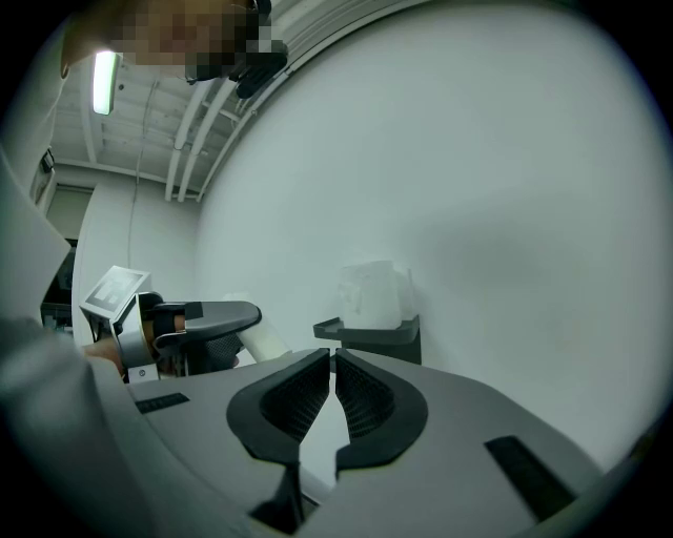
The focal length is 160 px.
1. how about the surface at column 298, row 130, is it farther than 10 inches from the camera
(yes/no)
Yes
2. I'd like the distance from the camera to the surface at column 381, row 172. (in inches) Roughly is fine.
I'd say 12 inches.
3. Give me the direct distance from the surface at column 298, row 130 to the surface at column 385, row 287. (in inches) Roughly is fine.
Looks like 26 inches.
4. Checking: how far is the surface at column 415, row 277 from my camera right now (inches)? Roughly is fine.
That's 10 inches.
